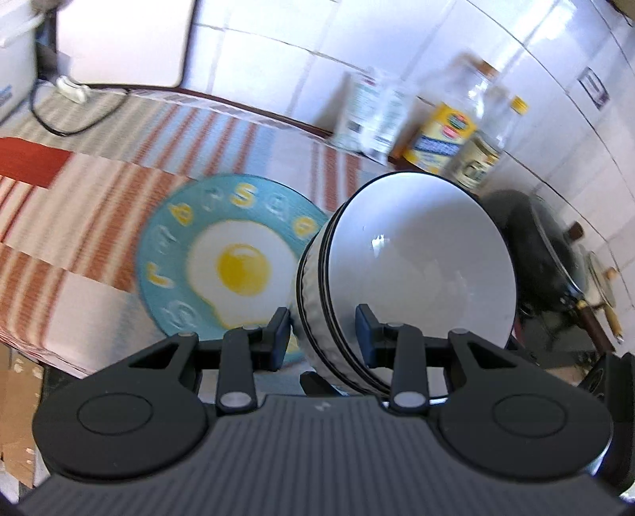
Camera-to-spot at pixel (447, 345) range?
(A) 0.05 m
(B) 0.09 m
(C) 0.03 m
(B)
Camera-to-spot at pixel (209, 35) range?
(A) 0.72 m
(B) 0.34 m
(B)
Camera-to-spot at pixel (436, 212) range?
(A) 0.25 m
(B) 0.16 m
(B)
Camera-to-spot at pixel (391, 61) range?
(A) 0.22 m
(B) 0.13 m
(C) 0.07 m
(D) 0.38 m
(D)
